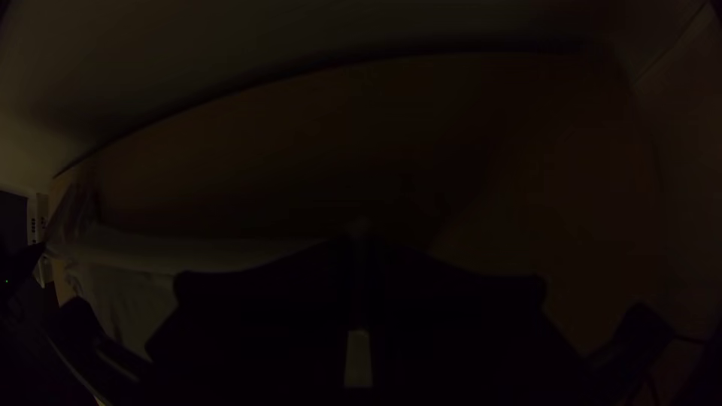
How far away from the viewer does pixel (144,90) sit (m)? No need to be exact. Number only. 0.22
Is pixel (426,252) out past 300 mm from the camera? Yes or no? No
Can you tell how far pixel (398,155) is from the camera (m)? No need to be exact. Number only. 0.19
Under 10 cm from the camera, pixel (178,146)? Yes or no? No
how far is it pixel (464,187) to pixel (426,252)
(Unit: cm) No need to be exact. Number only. 5
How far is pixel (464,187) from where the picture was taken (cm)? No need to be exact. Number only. 17
